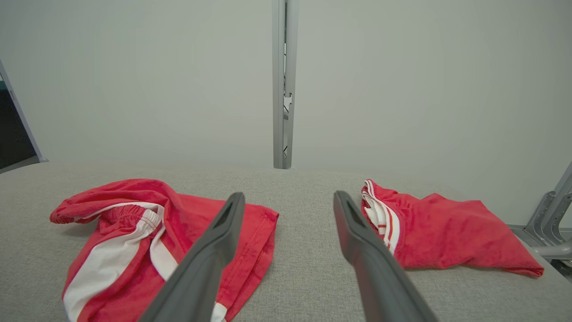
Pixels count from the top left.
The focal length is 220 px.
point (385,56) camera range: 65 cm
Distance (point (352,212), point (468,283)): 26 cm
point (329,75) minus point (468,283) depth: 45 cm
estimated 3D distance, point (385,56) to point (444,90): 22 cm
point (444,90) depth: 66 cm
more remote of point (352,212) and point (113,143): point (113,143)
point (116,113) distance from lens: 79 cm
